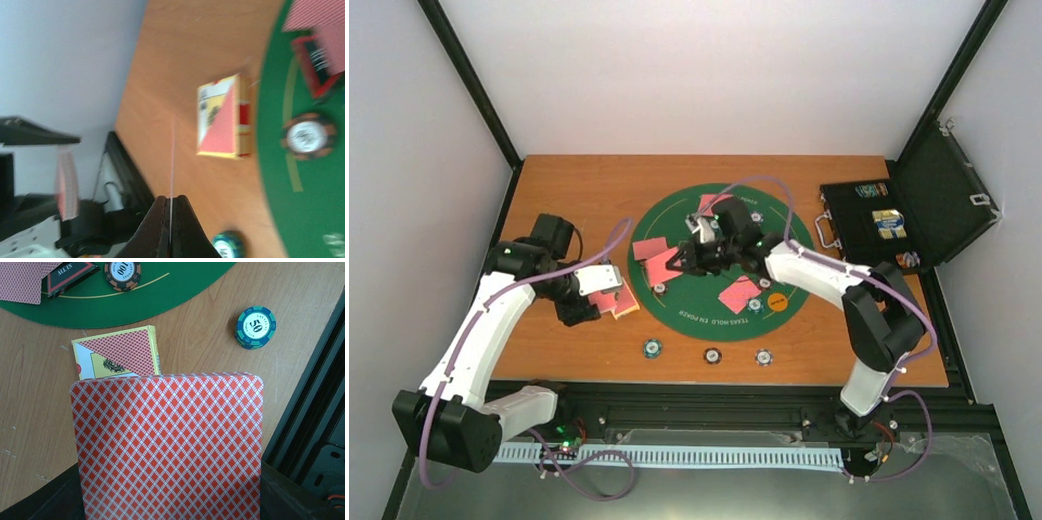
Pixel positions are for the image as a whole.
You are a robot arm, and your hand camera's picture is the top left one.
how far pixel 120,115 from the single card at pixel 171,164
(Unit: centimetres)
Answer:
They're about 25.8 centimetres apart.
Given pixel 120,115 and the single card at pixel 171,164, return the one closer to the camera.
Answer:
The single card at pixel 171,164 is nearer the lens.
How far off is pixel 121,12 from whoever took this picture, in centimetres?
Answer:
That's 51.9 centimetres.
